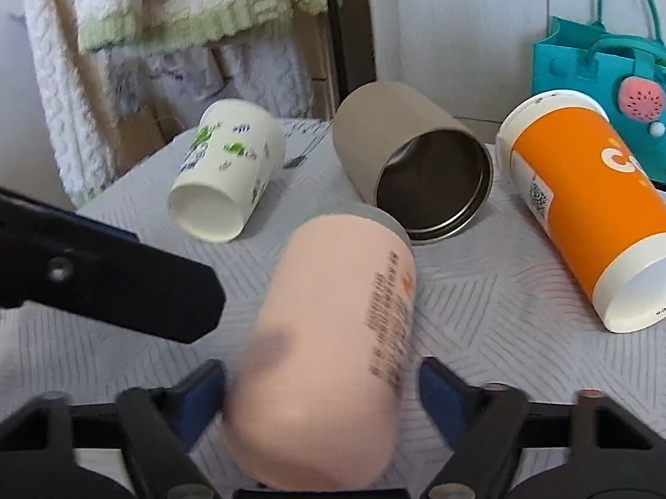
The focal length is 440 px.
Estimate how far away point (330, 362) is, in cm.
12.2
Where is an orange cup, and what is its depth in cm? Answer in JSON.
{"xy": [566, 160], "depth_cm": 20.7}
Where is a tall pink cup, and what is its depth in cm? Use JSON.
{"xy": [312, 407], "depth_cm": 11.3}
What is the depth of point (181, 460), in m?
0.065
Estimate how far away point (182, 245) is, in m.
0.289
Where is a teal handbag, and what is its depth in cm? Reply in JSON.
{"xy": [652, 90], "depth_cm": 45.4}
